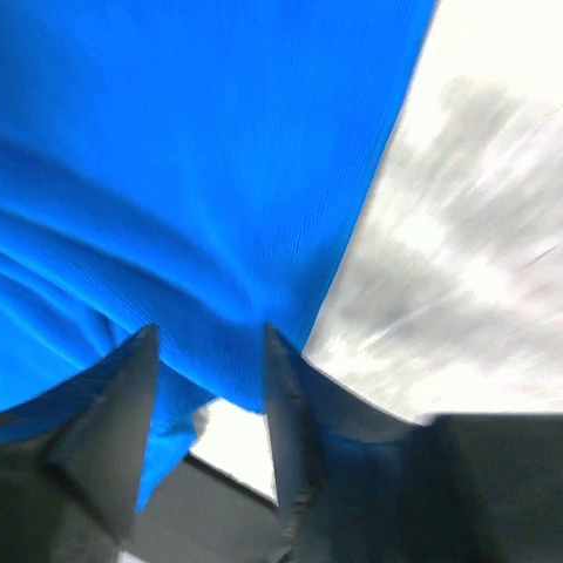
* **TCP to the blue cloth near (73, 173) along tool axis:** 8 centimeters
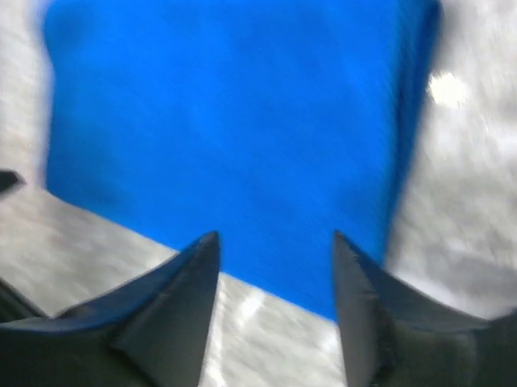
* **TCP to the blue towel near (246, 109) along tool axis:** 10 centimeters
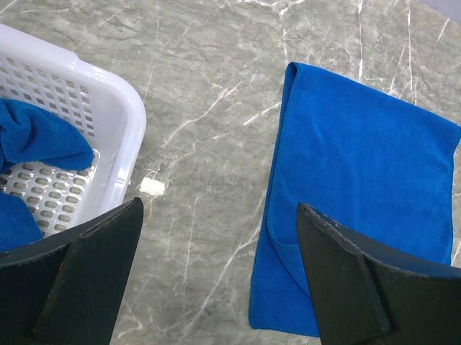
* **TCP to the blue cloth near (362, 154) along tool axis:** 19 centimeters
